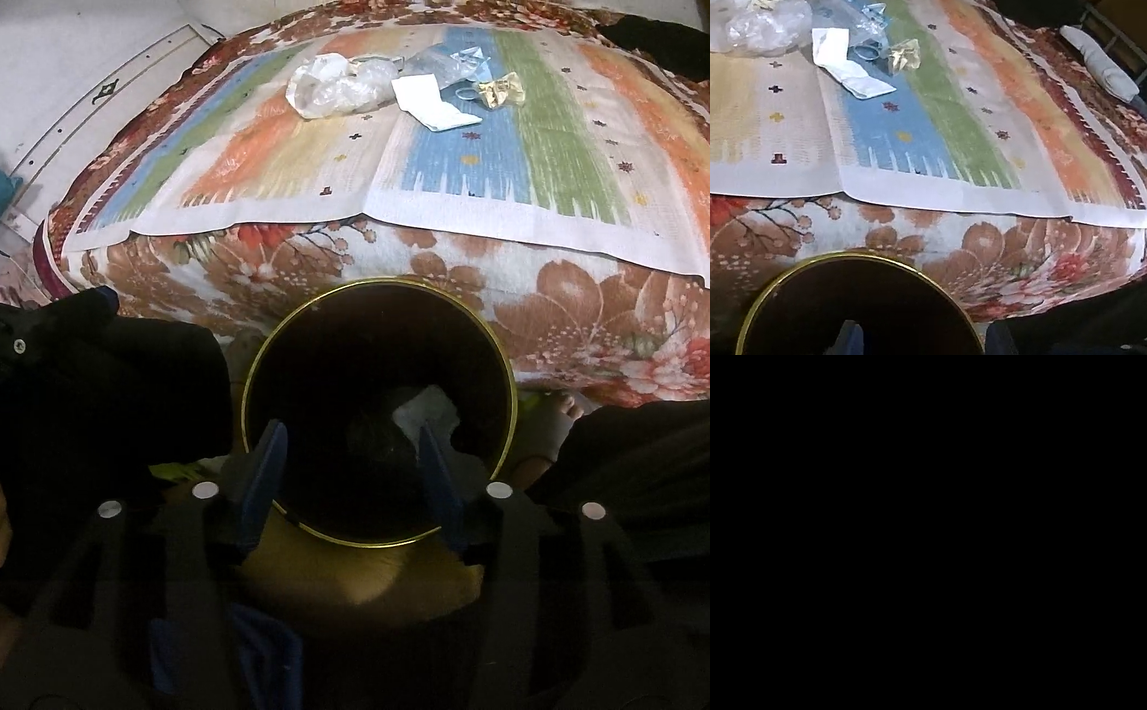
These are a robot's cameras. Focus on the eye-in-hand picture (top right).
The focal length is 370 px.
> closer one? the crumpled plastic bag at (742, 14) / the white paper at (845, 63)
The crumpled plastic bag.
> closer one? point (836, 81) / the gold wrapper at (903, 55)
Point (836, 81).
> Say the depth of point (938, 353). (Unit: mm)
397 mm.
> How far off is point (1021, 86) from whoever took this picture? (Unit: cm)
75 cm.
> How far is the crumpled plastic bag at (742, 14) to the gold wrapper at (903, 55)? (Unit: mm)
234 mm.
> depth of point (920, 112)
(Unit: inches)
19 in.
